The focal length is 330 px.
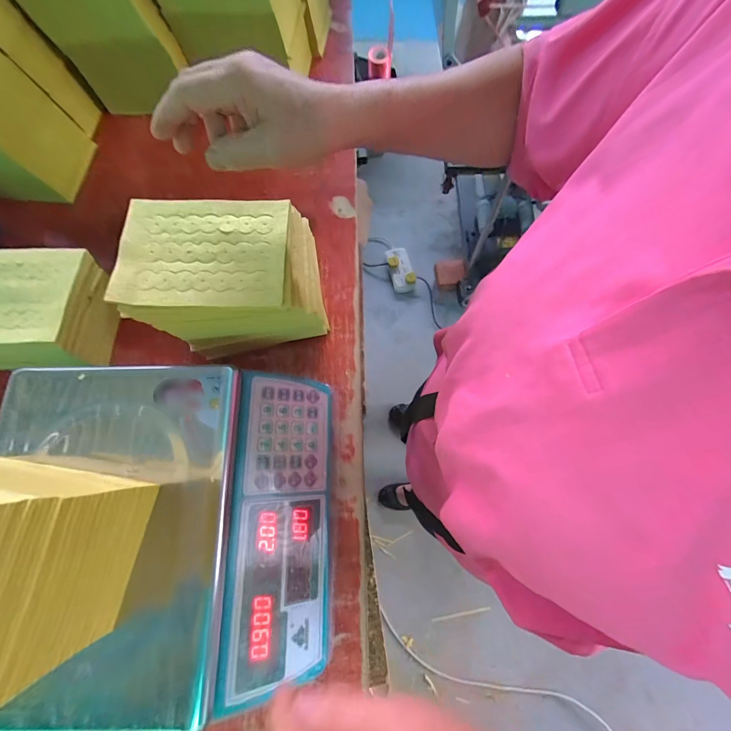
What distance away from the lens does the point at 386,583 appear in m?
1.107

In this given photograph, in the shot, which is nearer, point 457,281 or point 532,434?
point 532,434

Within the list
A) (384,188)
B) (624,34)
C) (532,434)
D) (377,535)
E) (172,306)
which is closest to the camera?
(532,434)

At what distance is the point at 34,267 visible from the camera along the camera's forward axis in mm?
381

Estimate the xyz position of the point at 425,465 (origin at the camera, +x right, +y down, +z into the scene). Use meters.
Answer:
(0.073, 0.121, 0.396)

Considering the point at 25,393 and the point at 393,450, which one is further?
the point at 393,450

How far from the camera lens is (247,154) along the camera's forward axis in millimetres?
256

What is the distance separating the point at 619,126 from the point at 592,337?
0.142 metres

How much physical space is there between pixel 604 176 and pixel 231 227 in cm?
30.4

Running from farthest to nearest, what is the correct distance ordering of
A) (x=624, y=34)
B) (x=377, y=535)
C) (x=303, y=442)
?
(x=377, y=535) > (x=303, y=442) > (x=624, y=34)

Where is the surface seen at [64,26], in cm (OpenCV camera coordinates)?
(-38.0, -42.8, 41.5)

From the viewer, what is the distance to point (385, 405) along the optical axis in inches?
51.55

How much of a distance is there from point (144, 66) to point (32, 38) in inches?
5.22

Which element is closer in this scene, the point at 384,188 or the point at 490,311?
the point at 490,311

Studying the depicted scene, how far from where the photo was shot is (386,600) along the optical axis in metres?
1.088

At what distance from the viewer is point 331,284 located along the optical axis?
467 millimetres

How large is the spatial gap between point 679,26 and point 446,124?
16.2cm

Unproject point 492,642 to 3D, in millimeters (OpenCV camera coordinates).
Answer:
(418, 910, 1080)

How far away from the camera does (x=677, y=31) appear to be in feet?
0.619

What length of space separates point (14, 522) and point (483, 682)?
1367mm

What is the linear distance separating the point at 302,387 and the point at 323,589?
0.689 feet

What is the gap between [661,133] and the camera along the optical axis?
16.7 cm

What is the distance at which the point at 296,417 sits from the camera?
365mm
